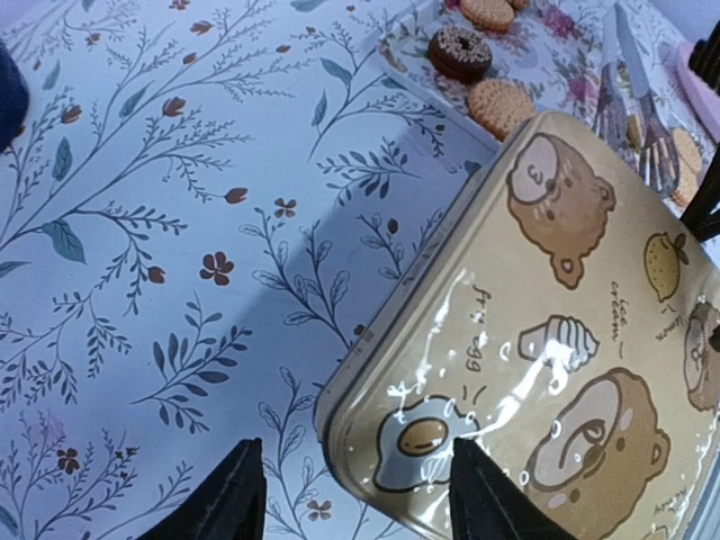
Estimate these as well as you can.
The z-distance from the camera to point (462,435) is 4 inches.
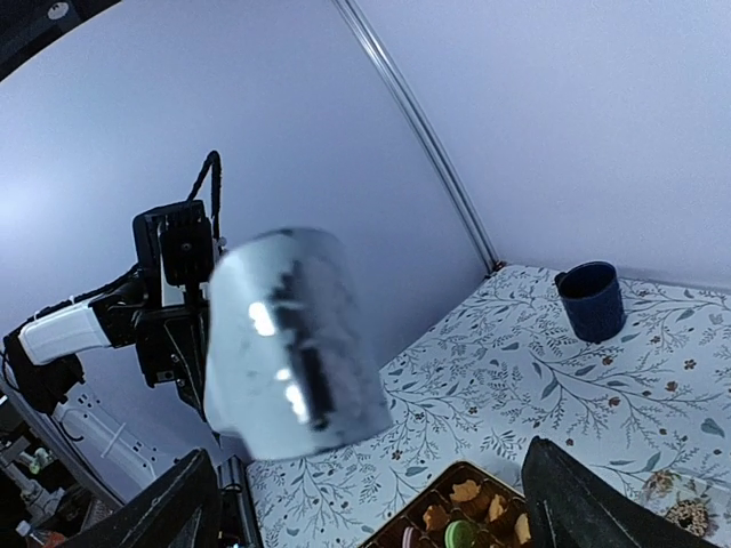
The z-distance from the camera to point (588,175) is 21 inches.
